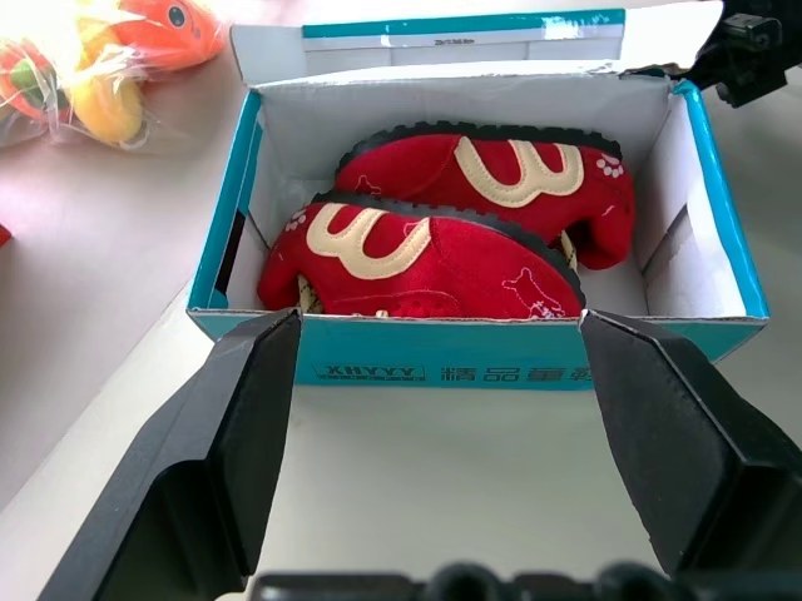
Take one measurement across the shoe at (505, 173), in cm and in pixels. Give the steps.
Physical size ≈ 13.0 cm
Edge pixels: (377, 134), (634, 213)
Size in the image = sqrt((634 - 377)^2 + (213 - 134)^2) = 269 px
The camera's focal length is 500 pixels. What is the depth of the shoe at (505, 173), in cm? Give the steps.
Distance = focal length * physical size / size in the image = 500 * 13.0 / 269 = 24.2 cm
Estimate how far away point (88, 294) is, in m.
0.30
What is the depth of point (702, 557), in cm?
6.6
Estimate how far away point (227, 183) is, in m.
0.22
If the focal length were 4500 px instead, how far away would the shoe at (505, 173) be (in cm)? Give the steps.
Distance = focal length * physical size / size in the image = 4500 * 13.0 / 269 = 217.5 cm
